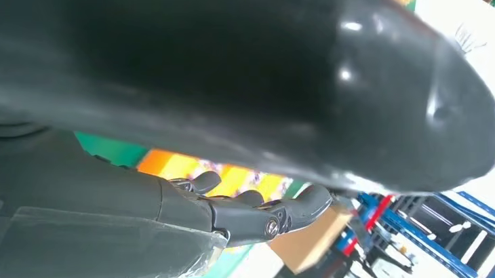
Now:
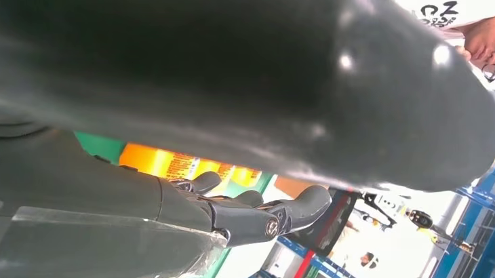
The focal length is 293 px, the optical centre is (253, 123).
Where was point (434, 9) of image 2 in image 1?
hidden
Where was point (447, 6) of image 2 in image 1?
hidden
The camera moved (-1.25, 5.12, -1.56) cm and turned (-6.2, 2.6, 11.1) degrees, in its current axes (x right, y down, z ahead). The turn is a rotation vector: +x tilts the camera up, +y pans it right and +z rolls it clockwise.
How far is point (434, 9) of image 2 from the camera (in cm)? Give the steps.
In image 1: hidden, so can't triangulate
Estimated depth: about 79.0 cm
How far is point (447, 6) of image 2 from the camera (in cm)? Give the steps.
In image 1: hidden, so can't triangulate
Estimated depth: about 77.7 cm
